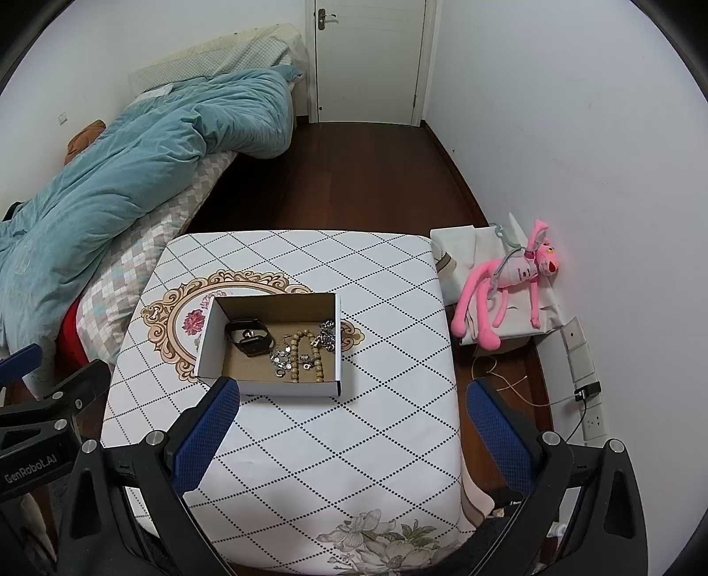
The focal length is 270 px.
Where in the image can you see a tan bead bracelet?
(305, 354)

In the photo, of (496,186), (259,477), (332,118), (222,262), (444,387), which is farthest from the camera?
(332,118)

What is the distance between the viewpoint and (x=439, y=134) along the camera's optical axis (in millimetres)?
1610

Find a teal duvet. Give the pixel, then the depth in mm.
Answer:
(132, 177), 417 mm

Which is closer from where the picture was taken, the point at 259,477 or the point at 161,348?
the point at 259,477

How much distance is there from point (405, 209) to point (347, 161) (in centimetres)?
55.8

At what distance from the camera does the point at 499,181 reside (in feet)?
3.107

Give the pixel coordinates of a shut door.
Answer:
(367, 61)

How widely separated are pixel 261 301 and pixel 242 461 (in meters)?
0.221

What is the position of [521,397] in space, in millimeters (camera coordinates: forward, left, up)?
(717, -545, -311)

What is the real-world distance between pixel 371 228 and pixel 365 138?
1.026m

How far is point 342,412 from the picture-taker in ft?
1.102

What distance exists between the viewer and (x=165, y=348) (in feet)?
1.217

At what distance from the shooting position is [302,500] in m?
0.268

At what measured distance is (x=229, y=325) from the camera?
0.379m

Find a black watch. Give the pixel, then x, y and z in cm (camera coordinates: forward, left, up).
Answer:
(248, 336), at (38.5, 15.5, -5.3)

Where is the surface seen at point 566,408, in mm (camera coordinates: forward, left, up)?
(575, -633, -318)

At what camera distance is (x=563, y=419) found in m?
0.575

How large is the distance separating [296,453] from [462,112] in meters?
1.668

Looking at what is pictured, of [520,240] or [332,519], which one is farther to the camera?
[520,240]

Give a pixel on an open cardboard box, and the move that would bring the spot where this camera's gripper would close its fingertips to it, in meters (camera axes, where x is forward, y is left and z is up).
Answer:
[338, 336], offset (0.190, 0.017, -0.005)

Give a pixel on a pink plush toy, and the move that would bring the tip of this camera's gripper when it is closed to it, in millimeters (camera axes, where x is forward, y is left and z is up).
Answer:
(508,283), offset (605, -476, 89)

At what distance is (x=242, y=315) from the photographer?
0.382 m
